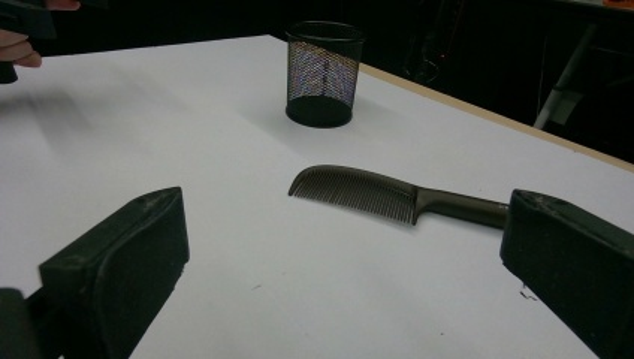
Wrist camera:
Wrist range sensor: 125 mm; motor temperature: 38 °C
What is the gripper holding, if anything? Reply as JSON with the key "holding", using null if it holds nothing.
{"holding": null}
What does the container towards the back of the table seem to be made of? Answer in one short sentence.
It seems to be made of black metal mesh.
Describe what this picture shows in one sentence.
A dark comb with a handle and a black mesh cup are on a white table, with two dark gripper fingers in the foreground and part of a person's hand at the top left.
Looking at this photo, what's the depth of the cup seen at (322, 72)? A rough figure will do.
In this image, the depth of the cup seen at (322, 72) is roughly 34 cm.
How far is the comb seen at (382, 196) from me, looking through this camera? A rough figure will do.
Measured from the camera, the comb seen at (382, 196) is 27 cm away.
Can you measure pixel (325, 184) to the cup seen at (322, 72)? A rough figure will do.
The Euclidean distance from pixel (325, 184) to the cup seen at (322, 72) measures 13 cm.
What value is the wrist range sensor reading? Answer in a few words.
125 mm
Depth to pixel (405, 36), please. A rough figure will do.
Pixel (405, 36) appears at a camera distance of 160 cm.
